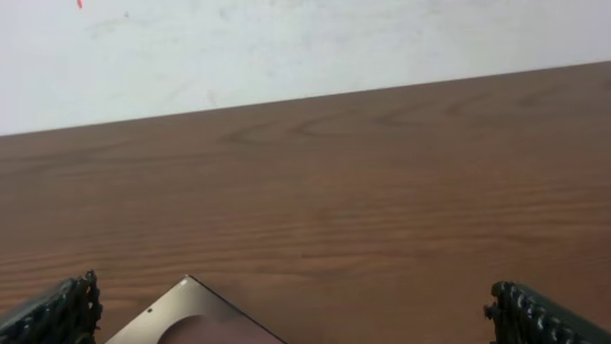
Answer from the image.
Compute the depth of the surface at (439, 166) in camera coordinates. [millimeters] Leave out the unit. 442
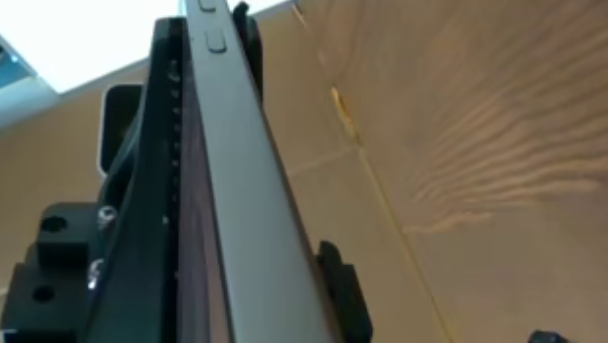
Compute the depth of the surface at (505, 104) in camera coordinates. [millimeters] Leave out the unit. 466
